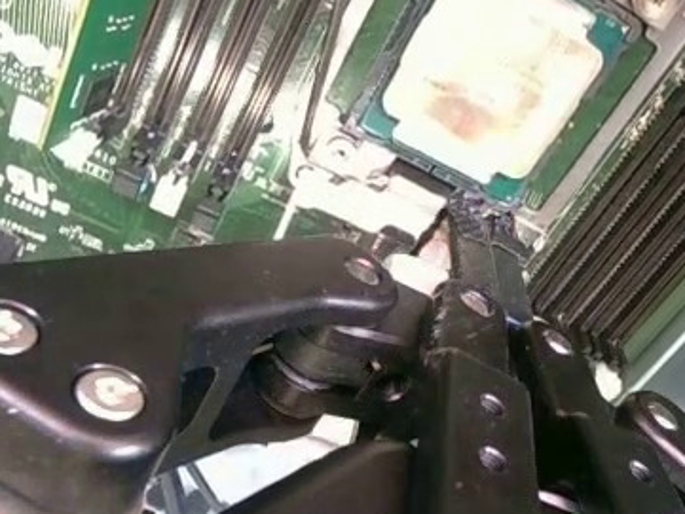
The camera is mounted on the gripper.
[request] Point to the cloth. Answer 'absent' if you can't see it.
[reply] absent
[request] Tell me if pixel (54, 459) is beyond 53 mm from the camera.
[reply] Yes.
[request] I want to know how far the cpu at (486, 69) is from the camera. Answer 'absent' if you can't see it.
[reply] Roughly 179 mm.
[request] How far back from the lens is pixel (185, 323)?
[reply] Roughly 86 mm.
